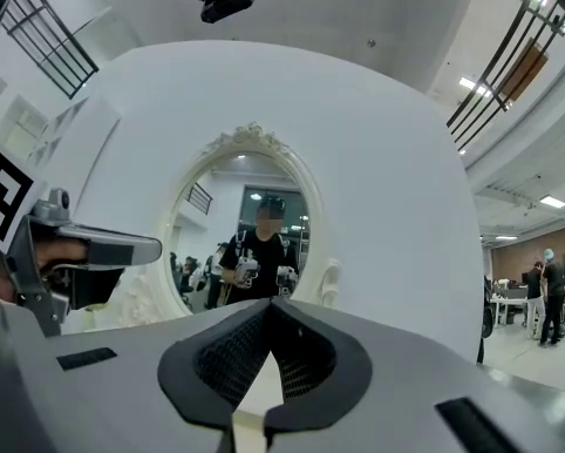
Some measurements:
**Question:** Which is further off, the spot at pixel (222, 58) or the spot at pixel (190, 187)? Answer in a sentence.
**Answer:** The spot at pixel (222, 58) lies farther out.

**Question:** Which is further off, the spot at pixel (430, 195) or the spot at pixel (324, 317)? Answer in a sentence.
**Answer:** The spot at pixel (430, 195) lies farther out.

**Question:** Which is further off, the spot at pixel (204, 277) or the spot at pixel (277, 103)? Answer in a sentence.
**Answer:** The spot at pixel (277, 103) lies farther out.

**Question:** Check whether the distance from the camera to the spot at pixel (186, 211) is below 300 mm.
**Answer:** no

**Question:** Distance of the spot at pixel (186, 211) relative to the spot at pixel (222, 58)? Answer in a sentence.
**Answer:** It comes to 1026 mm.

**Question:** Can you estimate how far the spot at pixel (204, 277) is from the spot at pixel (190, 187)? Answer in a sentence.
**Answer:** My estimate is 301 mm.

